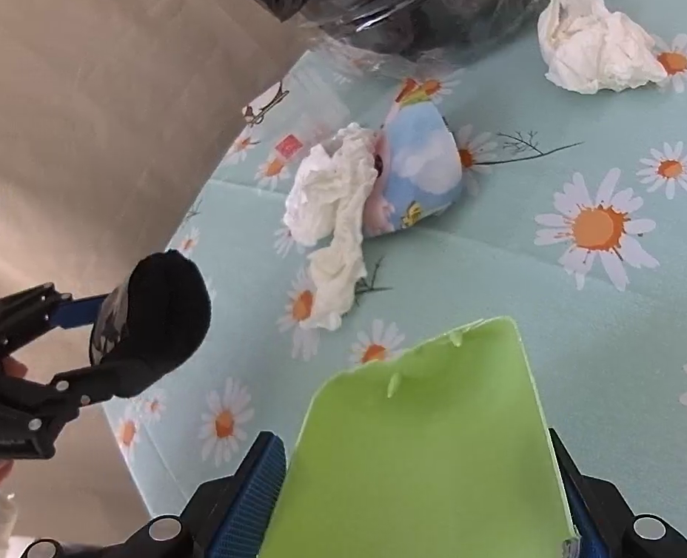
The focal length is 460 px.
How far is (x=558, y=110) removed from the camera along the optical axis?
0.791 feet

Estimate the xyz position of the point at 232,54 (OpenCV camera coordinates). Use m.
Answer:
(-0.196, -0.379, 0.688)

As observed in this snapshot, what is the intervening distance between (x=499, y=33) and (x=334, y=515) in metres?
0.325

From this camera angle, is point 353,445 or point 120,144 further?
point 120,144

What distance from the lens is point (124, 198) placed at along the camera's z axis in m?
0.642

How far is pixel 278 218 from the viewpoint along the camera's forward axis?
1.218 ft

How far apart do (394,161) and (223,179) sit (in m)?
0.294

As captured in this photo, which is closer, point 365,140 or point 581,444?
point 581,444

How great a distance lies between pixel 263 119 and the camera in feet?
1.143

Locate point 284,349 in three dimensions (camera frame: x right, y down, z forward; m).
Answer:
(-0.039, 0.045, 0.293)

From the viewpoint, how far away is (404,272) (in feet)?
0.842

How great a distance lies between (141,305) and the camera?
0.223m

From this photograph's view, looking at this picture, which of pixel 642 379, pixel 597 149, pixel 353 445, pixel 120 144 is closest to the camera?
pixel 353 445

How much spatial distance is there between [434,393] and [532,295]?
10.0cm

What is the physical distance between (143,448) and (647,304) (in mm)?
391

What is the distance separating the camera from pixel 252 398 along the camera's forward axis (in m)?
0.291

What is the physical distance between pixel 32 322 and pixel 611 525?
0.309 metres

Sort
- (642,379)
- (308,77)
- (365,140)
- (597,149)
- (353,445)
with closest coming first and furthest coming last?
(353,445), (642,379), (597,149), (365,140), (308,77)

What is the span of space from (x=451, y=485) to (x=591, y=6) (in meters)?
0.293

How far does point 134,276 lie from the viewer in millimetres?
232

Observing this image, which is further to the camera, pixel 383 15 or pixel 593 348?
pixel 383 15

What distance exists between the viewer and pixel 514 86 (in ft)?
0.902

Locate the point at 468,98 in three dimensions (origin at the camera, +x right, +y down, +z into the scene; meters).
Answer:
(0.085, -0.130, 0.297)
